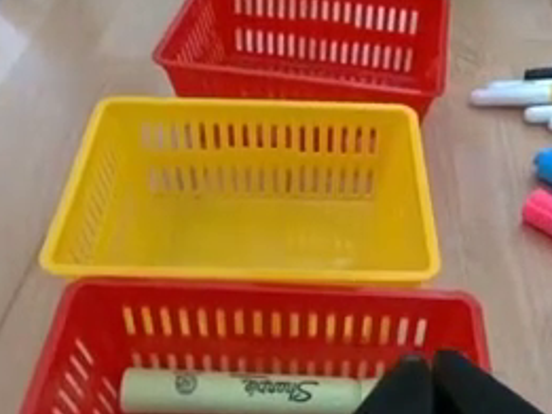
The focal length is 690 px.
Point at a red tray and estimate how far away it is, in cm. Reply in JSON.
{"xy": [134, 322], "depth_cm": 26.2}
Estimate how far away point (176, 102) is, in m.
0.33
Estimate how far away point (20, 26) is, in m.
0.47
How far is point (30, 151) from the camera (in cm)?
38.1
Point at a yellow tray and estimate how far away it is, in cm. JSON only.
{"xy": [248, 191], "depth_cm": 36.0}
